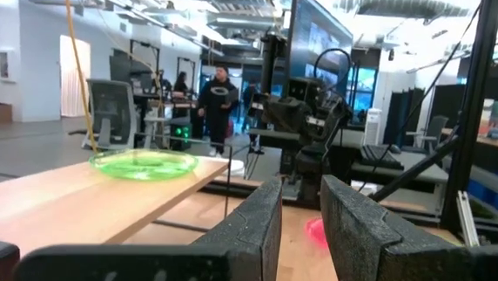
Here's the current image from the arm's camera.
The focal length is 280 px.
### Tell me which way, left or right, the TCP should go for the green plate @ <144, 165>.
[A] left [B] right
A

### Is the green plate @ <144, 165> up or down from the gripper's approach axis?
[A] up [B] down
B

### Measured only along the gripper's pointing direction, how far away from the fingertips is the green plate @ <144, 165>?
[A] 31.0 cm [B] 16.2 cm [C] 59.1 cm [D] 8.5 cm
A

